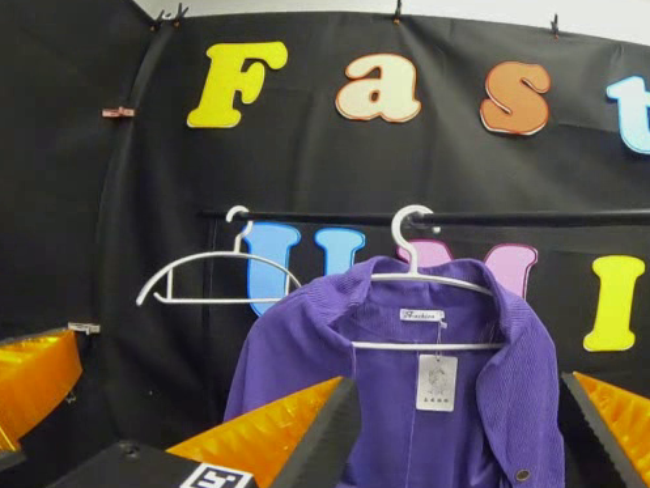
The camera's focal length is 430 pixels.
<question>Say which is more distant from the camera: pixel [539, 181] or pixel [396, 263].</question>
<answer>Pixel [539, 181]</answer>
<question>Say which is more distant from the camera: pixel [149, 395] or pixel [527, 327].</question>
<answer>Pixel [149, 395]</answer>
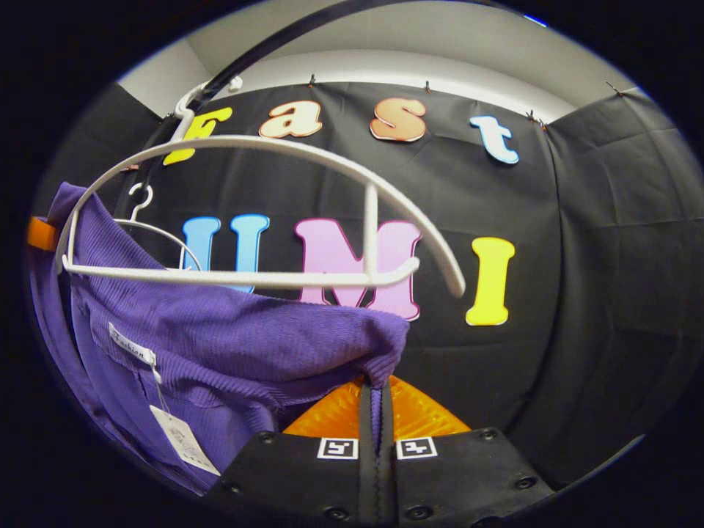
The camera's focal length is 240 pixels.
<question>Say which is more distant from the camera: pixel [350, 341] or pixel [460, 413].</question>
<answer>Pixel [460, 413]</answer>
